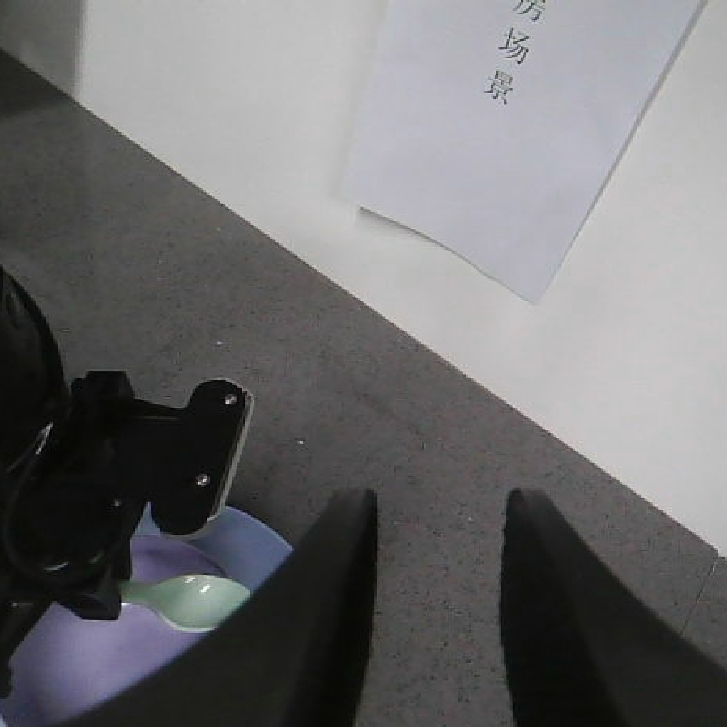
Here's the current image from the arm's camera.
how far forward must the claw go to be level with the small lavender plastic bowl at [74, 663]

10.2 inches more.

To get my fingers lined up with the small lavender plastic bowl at [74, 663], which way and how far do I move sideways?

Close to 8.4 inches left.

